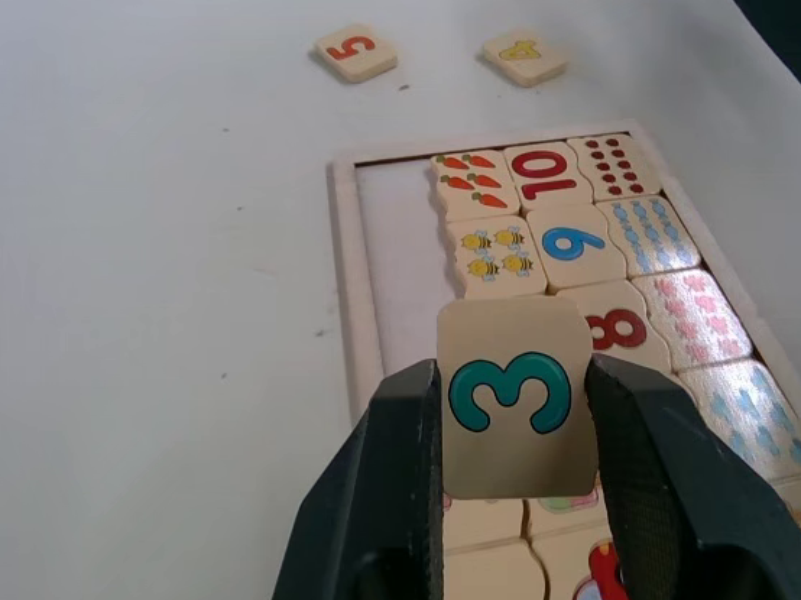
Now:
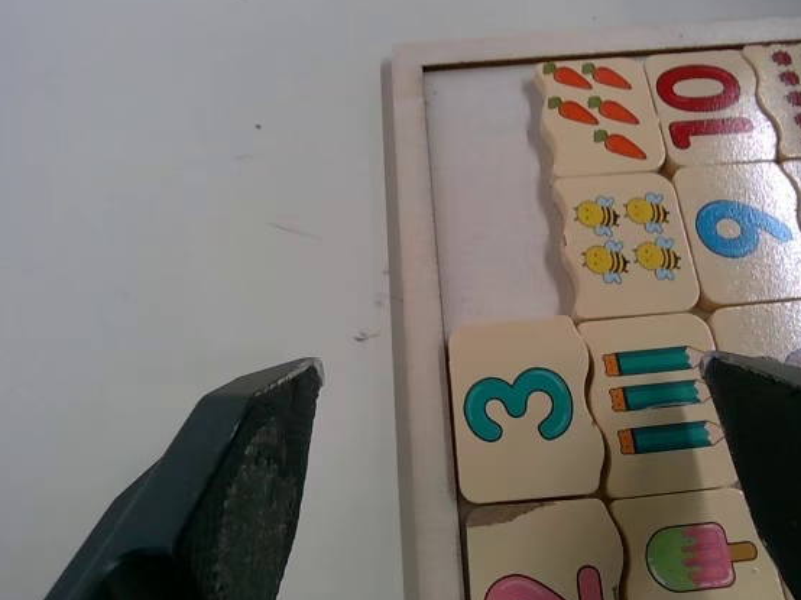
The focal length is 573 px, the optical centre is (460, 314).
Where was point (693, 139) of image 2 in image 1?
[537, 194]
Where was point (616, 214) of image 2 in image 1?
[489, 240]
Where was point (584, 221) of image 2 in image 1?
[468, 246]
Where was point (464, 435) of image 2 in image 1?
hidden
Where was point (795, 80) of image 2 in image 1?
[601, 156]
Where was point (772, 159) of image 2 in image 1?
[590, 202]
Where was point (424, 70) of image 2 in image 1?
[355, 165]
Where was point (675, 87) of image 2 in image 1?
[524, 164]
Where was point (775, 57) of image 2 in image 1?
[588, 144]
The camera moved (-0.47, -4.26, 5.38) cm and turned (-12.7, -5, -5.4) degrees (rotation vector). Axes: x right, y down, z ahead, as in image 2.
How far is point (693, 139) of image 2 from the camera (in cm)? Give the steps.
Same point in image 1: (537, 194)
Lens distortion: small
Corrected for the turn = (537, 194) rotated by (12.7, 5, 5.4) degrees = (615, 61)
Disparity in x = 615 - 693 = -78 px
Pixels from centre = 615 - 460 = 155 px
Depth = (focal length × move right - pixels from centre × move ahead) / disparity = (573 × (-0.47) - 155 × 5.38) / (-78) = (-269.31 - 833.9) / (-78) = -1103.21 / (-78) = 14.1 cm
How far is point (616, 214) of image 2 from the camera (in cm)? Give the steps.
Same point in image 1: (489, 240)
Lens distortion: small
Corrected for the turn = (489, 240) rotated by (12.7, 5, 5.4) degrees = (556, 109)
Disparity in y = 109 - 214 = -105 px
Pixels from centre = 109 - 314 = -205 px
Depth = (focal length × move down - pixels from centre × move ahead) / disparity = (573 × (-4.26) - (-205) × 5.38) / (-105) = (-2440.98 - (-1102.9)) / (-105) = -1338.08 / (-105) = 12.7 cm
